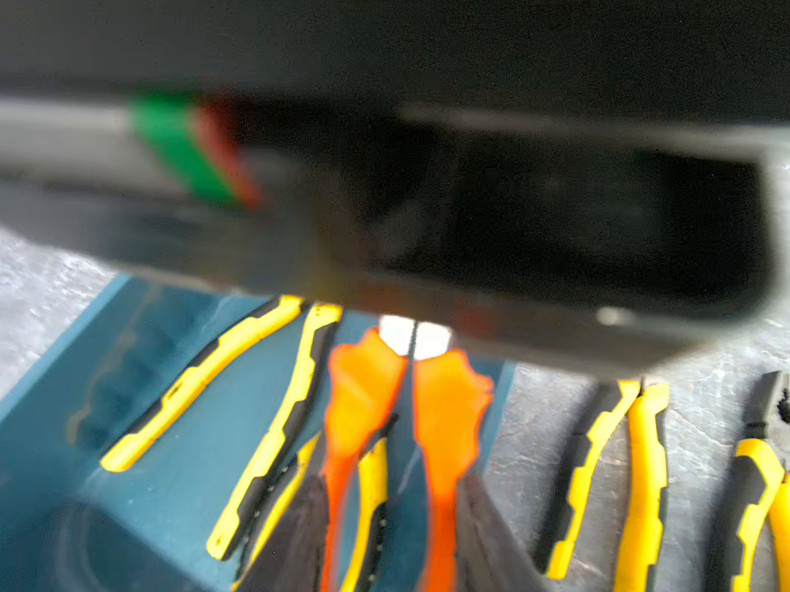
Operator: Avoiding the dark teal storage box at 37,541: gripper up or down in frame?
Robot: up
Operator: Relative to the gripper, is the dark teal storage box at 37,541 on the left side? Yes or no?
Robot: yes
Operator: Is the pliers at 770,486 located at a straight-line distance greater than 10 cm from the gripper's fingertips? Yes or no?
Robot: yes
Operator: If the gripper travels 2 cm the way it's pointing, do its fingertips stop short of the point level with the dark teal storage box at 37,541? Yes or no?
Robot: yes
